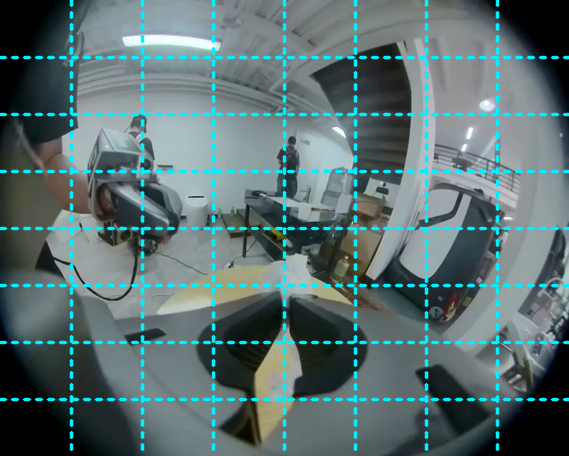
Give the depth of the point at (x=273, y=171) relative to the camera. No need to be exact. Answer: 3.2 meters.
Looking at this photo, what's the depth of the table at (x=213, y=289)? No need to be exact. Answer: 0.4 meters.
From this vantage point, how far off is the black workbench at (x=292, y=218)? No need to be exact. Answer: 0.8 meters.
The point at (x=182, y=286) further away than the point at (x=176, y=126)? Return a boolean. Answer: False
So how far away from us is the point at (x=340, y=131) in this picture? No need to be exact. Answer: 3.0 meters.
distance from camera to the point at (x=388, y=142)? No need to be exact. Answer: 1.7 meters.
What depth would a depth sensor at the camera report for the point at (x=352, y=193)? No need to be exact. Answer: 2.0 meters.
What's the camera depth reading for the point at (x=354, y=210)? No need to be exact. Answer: 1.5 meters.
